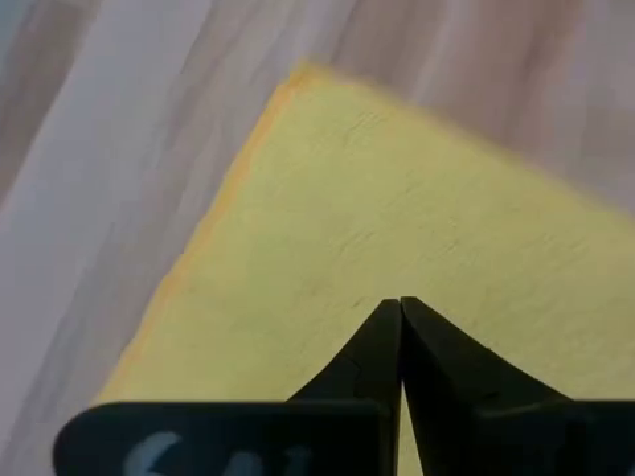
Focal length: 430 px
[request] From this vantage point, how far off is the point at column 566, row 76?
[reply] ~14.6 centimetres.
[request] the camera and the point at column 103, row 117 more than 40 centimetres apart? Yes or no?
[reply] No.
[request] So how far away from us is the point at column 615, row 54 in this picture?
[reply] ~14.4 centimetres.
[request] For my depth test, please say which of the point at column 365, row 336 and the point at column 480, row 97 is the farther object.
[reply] The point at column 480, row 97.
